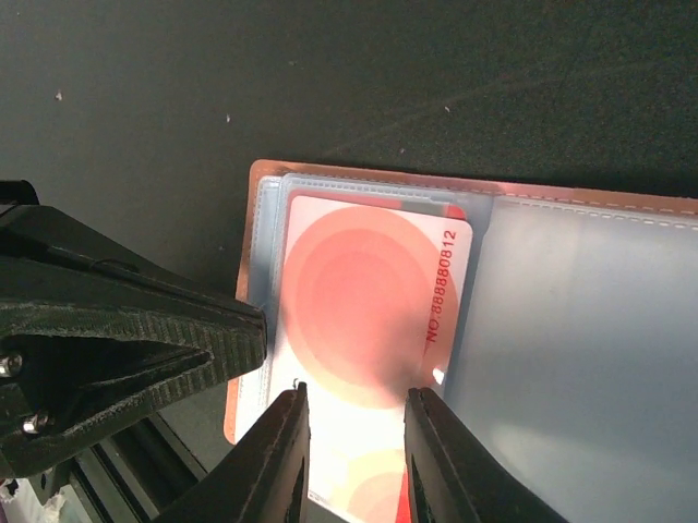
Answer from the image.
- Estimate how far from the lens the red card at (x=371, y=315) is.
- 4.4 in from the camera.
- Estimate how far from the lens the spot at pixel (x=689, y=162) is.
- 3.3 in from the camera.
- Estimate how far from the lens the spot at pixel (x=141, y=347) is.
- 5.4 in from the camera.
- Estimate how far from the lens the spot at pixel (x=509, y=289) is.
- 3.9 in from the camera.
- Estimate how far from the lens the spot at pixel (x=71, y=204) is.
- 9.7 in from the camera.
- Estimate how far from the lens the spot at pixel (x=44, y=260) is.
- 4.7 in from the camera.
